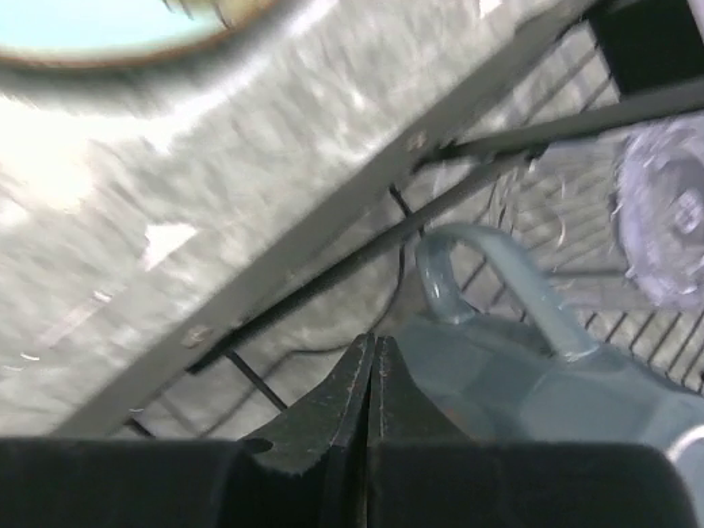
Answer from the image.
(1) In the actual world, the surface at x=641, y=336 is how far from the surface at x=96, y=240? (in inches) A rough figure will do.
Solution: 12 inches.
(2) The surface at x=96, y=240 vs the surface at x=61, y=477: how much deeper into the scene is the first? (in inches) A rough figure will do.
Solution: 6 inches.
(3) What is the distance between the camera and the surface at x=156, y=305? (in inches) A rough figure will do.
Solution: 8 inches.
(4) Compute the norm of the vector from the surface at x=209, y=140 to the surface at x=229, y=267. (in inches) A rough figure will do.
Solution: 2 inches.
(5) What's farther from the viewpoint: the surface at x=229, y=267 or the surface at x=668, y=294?
Solution: The surface at x=229, y=267.
(6) Find the depth of the surface at x=641, y=336. (in inches) A rough figure will do.
Solution: 13 inches.
(7) Guess how far the surface at x=209, y=140 is from the lens. (in inches) A rough figure will do.
Solution: 8 inches.
(8) Kindly provide the distance between the surface at x=668, y=294 and the surface at x=156, y=305. (in inches) A rough figure will do.
Solution: 7 inches.
